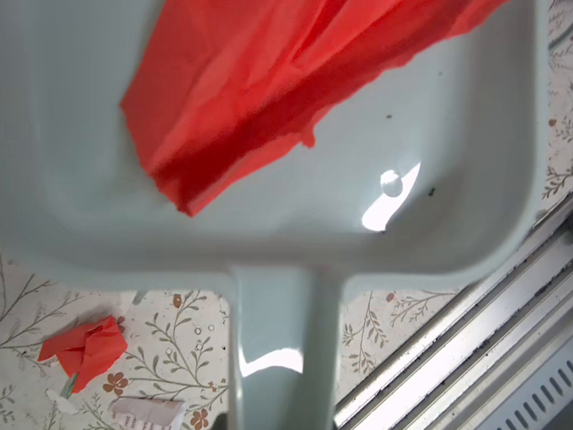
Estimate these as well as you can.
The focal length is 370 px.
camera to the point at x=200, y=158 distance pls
9.3 centimeters

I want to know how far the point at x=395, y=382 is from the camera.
33.8 centimeters

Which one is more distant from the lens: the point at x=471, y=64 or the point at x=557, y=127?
The point at x=557, y=127

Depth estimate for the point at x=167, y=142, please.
8.9 centimeters

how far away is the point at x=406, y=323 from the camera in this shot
34.1 centimeters

